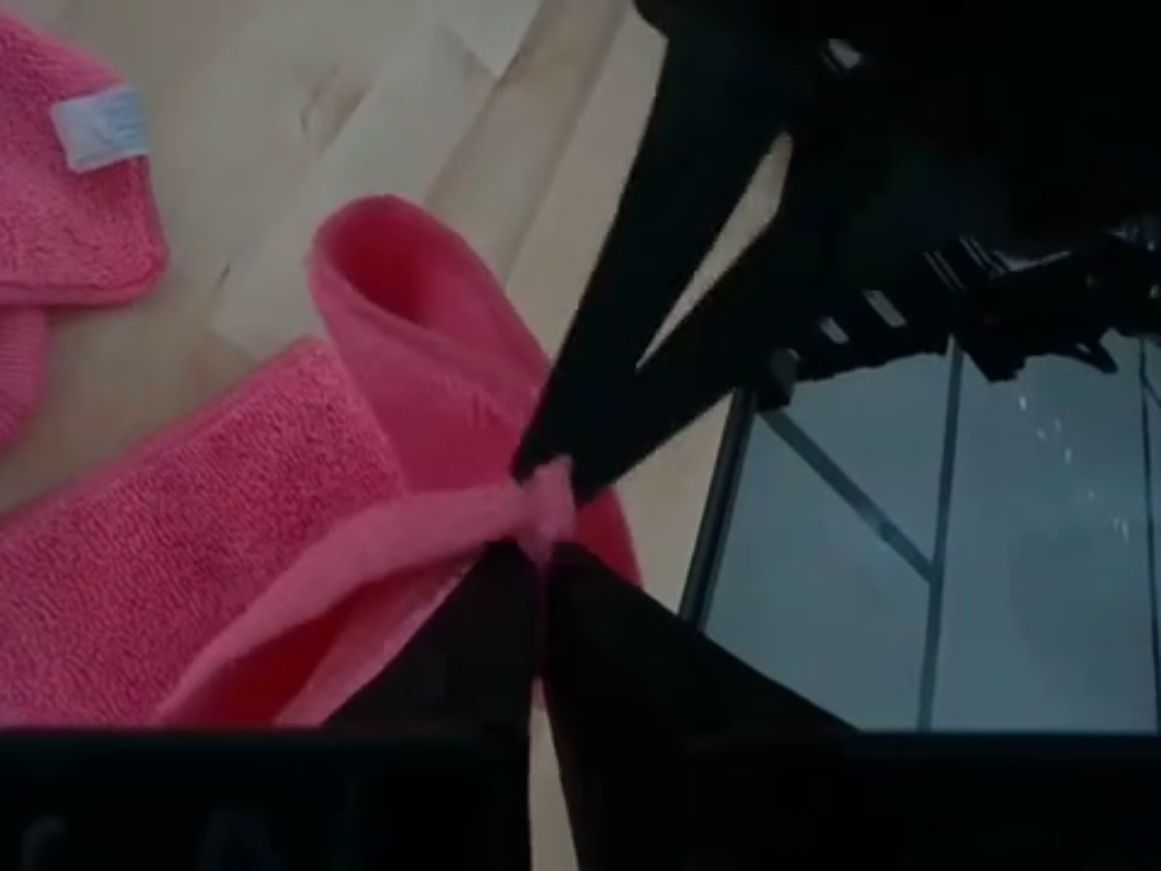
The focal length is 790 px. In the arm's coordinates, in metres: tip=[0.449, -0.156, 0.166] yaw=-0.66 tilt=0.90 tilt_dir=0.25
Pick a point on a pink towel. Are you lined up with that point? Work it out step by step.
Pink towel: pixel (538, 506)
Where the gripper would land if it went straight down: (182, 639)
Gap right in the image ≈ -0.007 m, after correcting for the viewing angle (in raw pixels, the point is right of the landing spot)
Gap up in the image ≈ 0.009 m
Image right, in the arm's axes = (cos(yaw), sin(yaw)) = (cos(-0.66), sin(-0.66)) = (0.790, -0.613)
Image up, in the arm's axes = (-sin(yaw), cos(yaw)) = (0.613, 0.790)
Move = gap right × image right + gap up × image up = -0.007 × (0.790, -0.613) + 0.009 × (0.613, 0.790) = (0.000, 0.011) m
Goal = tip + move = (0.449, -0.156) + (0.000, 0.011) = (0.449, -0.145) m
Length of the move = √(0.000² + 0.011²) = 0.011 m
Lined up (within 0.02 m)? 0.011 < 0.02, so yes
